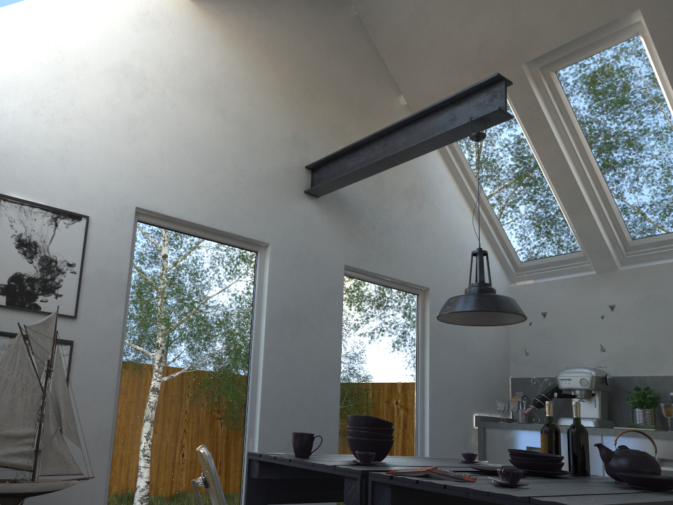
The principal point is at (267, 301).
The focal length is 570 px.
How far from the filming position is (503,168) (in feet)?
16.6

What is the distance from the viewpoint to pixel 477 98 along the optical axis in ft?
10.2

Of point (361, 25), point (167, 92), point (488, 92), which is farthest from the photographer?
point (361, 25)

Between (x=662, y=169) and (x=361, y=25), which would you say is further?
(x=361, y=25)

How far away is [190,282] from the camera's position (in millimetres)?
3657

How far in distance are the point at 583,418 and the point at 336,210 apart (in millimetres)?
2487

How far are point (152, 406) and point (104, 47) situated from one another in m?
2.15

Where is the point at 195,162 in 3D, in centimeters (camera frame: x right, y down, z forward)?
(-44, -89, 368)

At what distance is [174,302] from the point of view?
357 cm

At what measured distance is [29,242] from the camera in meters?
3.01

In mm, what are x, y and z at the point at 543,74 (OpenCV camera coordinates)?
(2111, -1709, 4332)

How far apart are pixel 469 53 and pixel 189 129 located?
7.70 feet

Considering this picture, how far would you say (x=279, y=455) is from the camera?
2696mm

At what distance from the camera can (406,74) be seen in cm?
487

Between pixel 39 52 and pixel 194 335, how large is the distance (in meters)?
1.83

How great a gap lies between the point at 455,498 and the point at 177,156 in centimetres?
251

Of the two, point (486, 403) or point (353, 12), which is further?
point (486, 403)

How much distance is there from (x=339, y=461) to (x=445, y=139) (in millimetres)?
1916

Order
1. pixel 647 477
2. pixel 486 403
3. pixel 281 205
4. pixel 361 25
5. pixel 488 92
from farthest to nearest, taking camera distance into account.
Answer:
1. pixel 486 403
2. pixel 361 25
3. pixel 281 205
4. pixel 488 92
5. pixel 647 477

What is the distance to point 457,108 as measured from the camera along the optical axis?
3.23 m

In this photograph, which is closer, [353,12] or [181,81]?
[181,81]

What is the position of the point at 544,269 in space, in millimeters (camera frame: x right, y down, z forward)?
(2597, -300, 5344)

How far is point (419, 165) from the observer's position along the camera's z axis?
5017 mm
